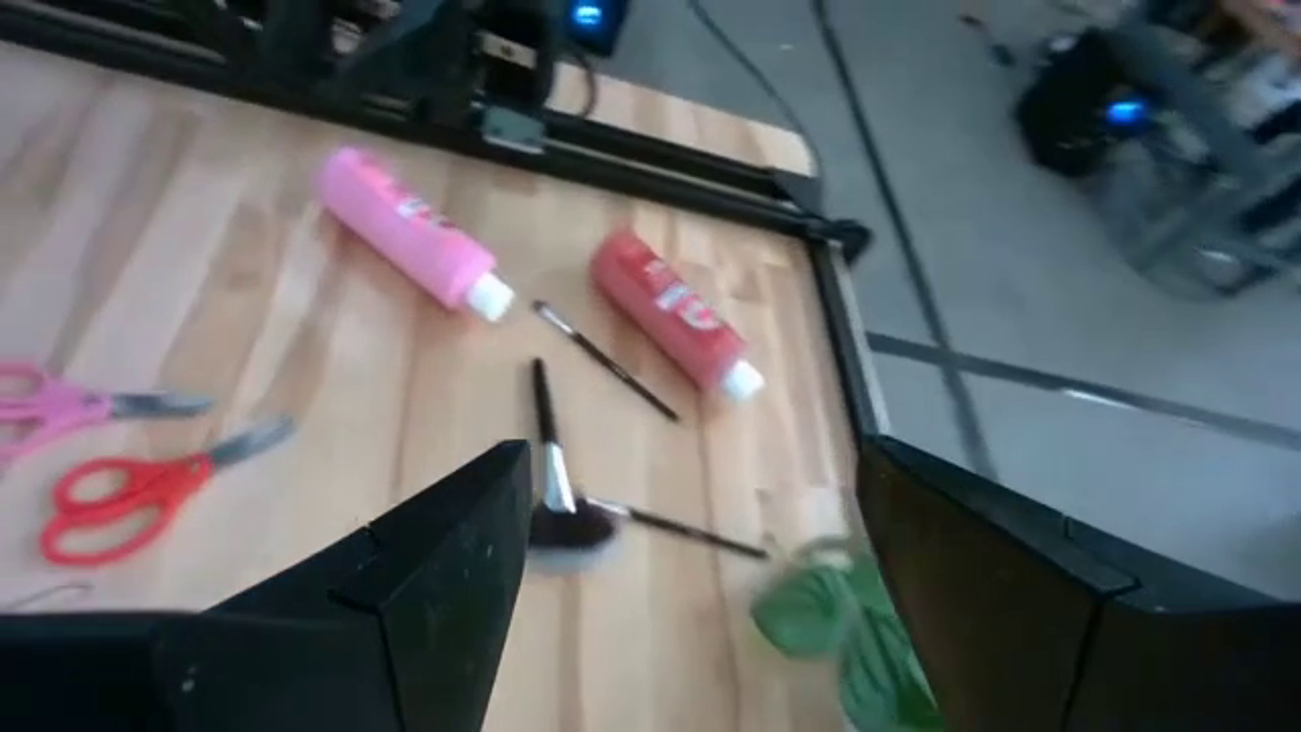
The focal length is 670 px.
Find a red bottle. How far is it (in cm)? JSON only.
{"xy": [639, 283], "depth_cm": 51.2}
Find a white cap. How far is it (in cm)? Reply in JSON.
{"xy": [490, 295], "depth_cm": 46.7}
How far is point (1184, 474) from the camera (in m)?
2.156
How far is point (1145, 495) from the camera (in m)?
2.030
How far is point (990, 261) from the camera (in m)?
2.485
